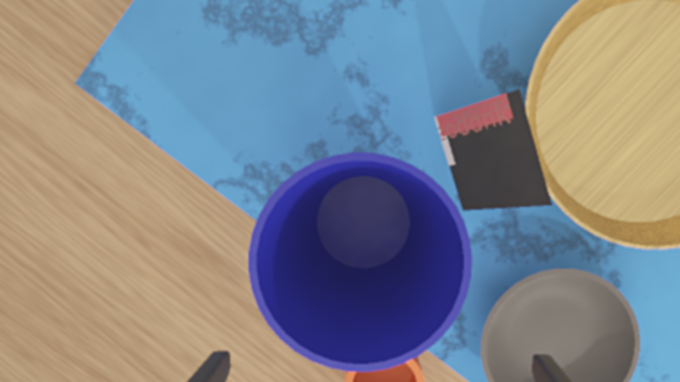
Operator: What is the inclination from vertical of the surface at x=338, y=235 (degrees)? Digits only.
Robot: 90
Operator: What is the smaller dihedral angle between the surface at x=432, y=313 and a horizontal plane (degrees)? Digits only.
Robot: 83
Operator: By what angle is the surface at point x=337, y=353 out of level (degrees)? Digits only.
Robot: 83
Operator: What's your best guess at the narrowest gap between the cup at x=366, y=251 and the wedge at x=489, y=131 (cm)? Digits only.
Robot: 2.7
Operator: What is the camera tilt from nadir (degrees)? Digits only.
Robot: 6
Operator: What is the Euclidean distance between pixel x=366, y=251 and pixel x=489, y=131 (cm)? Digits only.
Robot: 9.6
